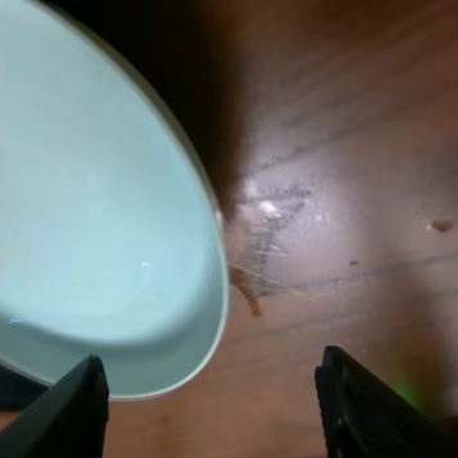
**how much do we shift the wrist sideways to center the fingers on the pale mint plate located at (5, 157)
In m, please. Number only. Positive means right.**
-0.086

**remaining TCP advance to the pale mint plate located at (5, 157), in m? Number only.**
0.106

